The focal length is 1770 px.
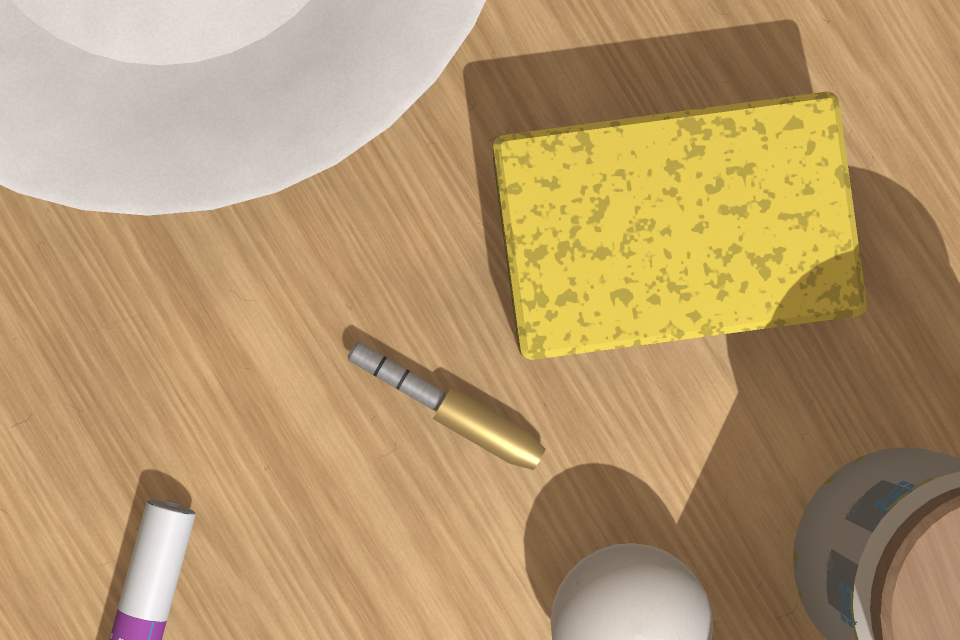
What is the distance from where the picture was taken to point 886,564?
40.8cm

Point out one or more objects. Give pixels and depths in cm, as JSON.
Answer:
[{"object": "battery", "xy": [153, 571], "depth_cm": 49.5}, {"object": "plug", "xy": [455, 410], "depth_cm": 49.9}]

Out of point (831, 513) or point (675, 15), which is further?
point (675, 15)

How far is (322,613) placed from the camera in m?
0.509

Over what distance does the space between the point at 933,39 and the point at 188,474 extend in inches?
9.82

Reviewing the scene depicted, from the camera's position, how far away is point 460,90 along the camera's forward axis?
1.676 ft

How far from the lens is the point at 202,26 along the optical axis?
507mm

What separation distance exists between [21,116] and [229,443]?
0.359 ft

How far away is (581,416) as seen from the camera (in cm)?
51.0

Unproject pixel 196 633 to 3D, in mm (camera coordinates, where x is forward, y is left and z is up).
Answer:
(509, 82, -90)

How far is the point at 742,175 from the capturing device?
18.85 inches

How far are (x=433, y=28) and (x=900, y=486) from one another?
177 millimetres

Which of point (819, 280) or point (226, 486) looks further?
point (226, 486)

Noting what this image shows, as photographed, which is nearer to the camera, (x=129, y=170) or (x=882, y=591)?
(x=882, y=591)

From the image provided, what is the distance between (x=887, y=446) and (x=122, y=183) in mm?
230

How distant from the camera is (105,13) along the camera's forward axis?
1.664 feet

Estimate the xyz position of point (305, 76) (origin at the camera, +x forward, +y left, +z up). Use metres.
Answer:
(0.500, 0.049, 0.069)

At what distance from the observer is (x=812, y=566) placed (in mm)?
475
